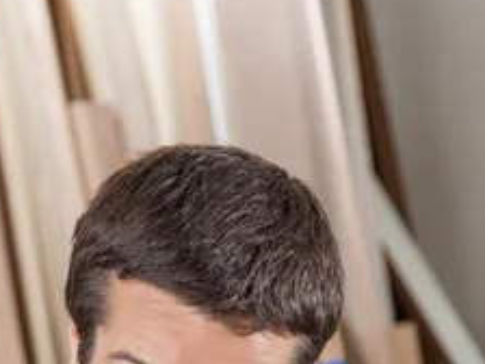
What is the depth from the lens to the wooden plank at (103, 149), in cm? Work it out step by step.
Edge pixels: (70, 102), (92, 197)
Actual size across the view ~ 20.4 cm
Apparent size = sqrt((92 - 70)**2 + (197 - 102)**2) = 98 px
Focal length ~ 1700 px
Depth = focal length * actual size / apparent size = 1700 * 20.4 / 98 = 353.9 cm
